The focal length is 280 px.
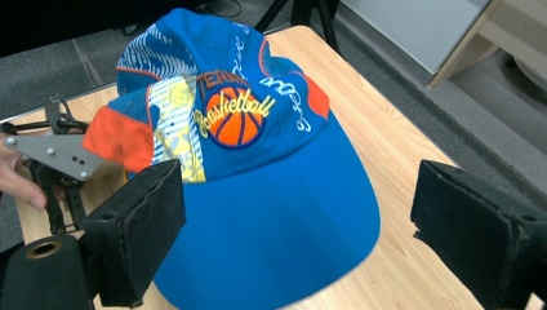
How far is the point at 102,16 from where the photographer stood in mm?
1242

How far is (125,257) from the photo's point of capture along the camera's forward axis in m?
0.062

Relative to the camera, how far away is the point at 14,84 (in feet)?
4.065

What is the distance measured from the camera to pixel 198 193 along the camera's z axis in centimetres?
15.9

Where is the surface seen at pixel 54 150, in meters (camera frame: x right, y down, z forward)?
(-0.211, -0.004, 0.269)

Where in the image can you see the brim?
(284, 238)

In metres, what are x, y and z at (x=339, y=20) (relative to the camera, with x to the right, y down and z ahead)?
(0.405, -0.815, 1.691)

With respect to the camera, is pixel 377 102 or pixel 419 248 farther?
pixel 377 102

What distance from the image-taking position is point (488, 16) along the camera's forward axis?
112.3 centimetres

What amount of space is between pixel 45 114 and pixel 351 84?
21.11 inches

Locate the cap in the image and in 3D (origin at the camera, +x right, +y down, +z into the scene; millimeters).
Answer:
(258, 175), at (-8, 12, 159)

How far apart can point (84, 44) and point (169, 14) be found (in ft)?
5.210

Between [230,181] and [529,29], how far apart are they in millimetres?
1420

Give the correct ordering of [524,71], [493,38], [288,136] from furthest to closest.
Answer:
1. [524,71]
2. [493,38]
3. [288,136]

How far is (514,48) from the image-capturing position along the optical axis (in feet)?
3.660

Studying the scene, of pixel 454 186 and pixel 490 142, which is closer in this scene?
pixel 454 186

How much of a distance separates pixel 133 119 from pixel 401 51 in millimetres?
1593

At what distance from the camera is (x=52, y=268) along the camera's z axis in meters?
0.053

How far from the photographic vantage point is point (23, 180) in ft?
0.965
